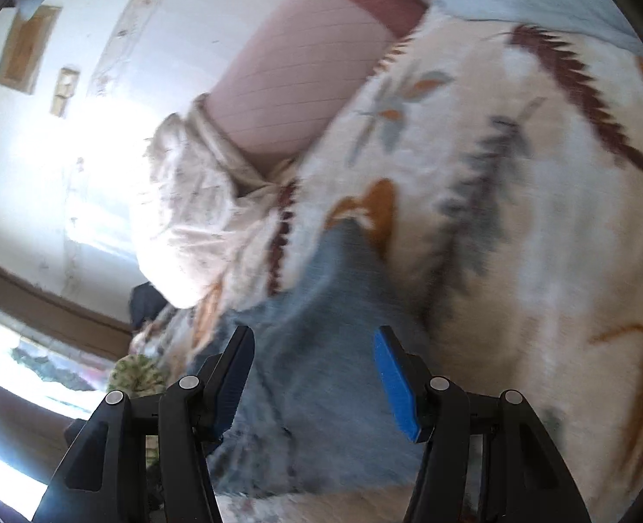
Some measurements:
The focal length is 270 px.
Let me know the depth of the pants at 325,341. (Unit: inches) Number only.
6.3
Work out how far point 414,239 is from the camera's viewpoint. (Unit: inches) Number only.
7.5
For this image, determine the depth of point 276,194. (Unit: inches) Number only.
16.7
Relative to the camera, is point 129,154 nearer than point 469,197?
no
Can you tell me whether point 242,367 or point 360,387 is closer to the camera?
point 242,367
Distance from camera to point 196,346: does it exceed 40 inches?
no
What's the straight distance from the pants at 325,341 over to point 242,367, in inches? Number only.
2.9
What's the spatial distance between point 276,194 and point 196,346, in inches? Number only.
13.3
